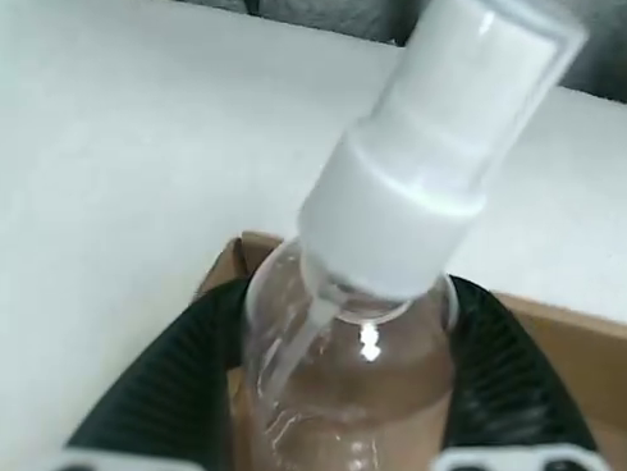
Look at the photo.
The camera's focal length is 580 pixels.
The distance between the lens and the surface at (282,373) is 12 cm.
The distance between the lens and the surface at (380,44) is 33 cm.
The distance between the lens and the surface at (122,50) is 33 cm.
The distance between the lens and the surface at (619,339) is 16 cm.
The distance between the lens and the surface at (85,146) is 28 cm.
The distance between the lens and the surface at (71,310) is 22 cm.
